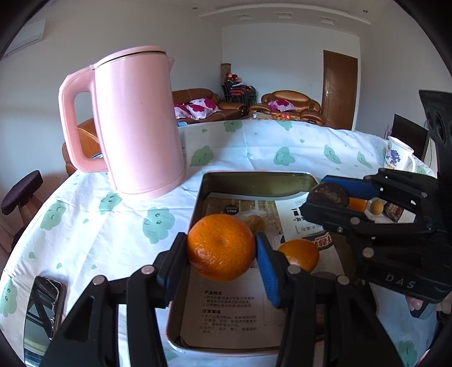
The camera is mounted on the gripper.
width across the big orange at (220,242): 4.2 centimetres
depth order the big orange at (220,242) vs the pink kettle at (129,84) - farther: the pink kettle
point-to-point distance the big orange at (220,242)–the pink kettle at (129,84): 21.4 centimetres
